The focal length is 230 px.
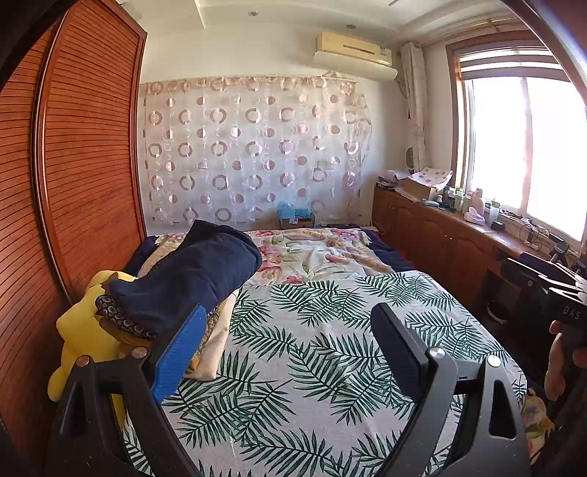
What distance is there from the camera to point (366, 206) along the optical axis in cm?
225.4

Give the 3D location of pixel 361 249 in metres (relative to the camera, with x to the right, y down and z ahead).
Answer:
(0.439, 0.016, 1.302)

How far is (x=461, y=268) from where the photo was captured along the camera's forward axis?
1.185 metres

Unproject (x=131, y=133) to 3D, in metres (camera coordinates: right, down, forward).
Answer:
(-0.804, -0.585, 0.855)

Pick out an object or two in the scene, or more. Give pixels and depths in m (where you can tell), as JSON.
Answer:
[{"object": "yellow plush toy", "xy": [80, 337]}, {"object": "palm-leaf sheet", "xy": [312, 349], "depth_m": 0.329}, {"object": "slatted wooden wardrobe", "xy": [73, 165]}]

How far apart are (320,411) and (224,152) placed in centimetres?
200.1

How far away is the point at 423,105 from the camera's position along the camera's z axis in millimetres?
1583

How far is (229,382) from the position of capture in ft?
0.882

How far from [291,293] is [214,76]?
203.6cm

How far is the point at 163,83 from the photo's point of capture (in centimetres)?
142.9

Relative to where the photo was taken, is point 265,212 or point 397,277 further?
point 265,212

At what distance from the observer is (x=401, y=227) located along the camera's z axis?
6.064ft

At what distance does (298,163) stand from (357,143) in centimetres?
63.6

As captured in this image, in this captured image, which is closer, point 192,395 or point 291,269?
point 192,395

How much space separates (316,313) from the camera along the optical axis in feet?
1.336

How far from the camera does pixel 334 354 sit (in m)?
0.317

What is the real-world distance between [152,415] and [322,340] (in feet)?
1.091

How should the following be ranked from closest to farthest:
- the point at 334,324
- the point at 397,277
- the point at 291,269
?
1. the point at 334,324
2. the point at 397,277
3. the point at 291,269
